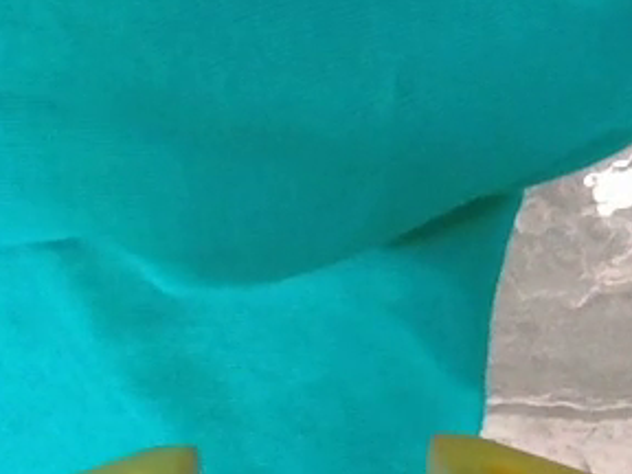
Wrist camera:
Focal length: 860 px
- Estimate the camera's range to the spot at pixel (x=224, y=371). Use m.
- 0.156 m.
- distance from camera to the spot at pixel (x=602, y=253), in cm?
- 16.8 cm.
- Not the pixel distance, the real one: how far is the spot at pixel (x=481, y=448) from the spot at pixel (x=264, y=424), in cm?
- 7.1 cm.
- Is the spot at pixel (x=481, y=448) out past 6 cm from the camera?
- Yes.
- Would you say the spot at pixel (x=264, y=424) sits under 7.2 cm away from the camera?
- No.
